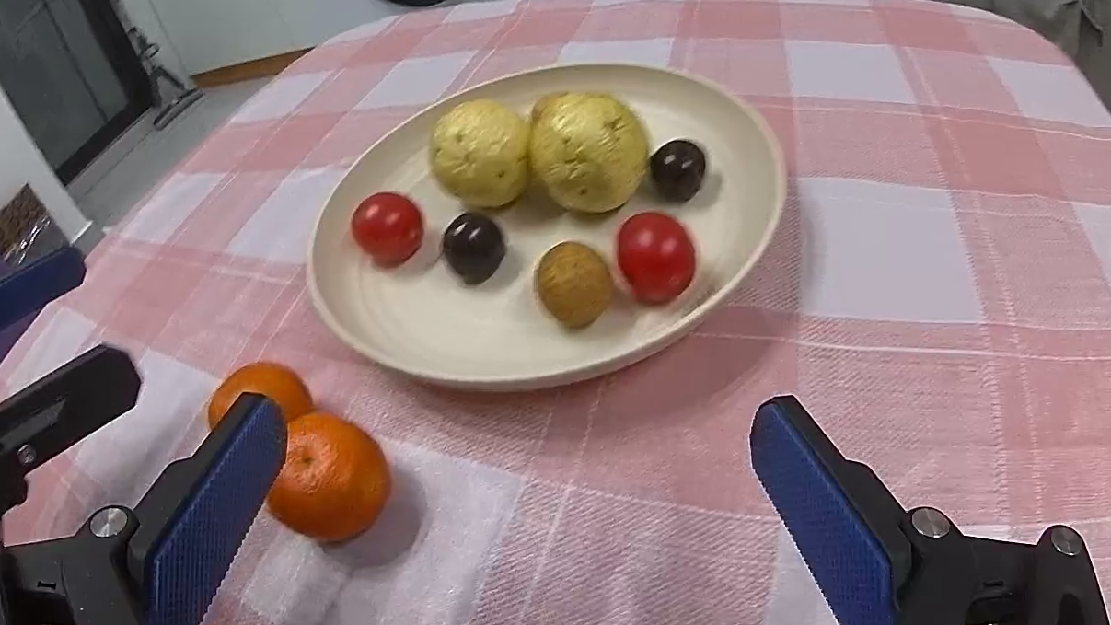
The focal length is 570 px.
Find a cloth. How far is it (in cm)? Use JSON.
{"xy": [576, 608], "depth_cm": 12.6}
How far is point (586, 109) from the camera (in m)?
0.21
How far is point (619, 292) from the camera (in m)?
0.20
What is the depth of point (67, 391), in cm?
10.3
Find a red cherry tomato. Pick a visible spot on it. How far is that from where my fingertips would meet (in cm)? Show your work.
Where the fingertips would meet: at (524, 402), depth ≈ 12.9 cm
Red cherry tomato: at (653, 247), depth ≈ 17.7 cm
Forward = object depth − fingertip depth = 17.7 − 12.9 = 4.8 cm
Right of the fingertips ≈ 4.2 cm
Down from the fingertips ≈ -3.6 cm
Straight-line distance = √(forward² + right² + down²) = √(4.8² + 4.2² + (-3.6)²) = 7.3 cm
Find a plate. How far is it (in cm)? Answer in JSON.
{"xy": [412, 318], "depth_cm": 21.6}
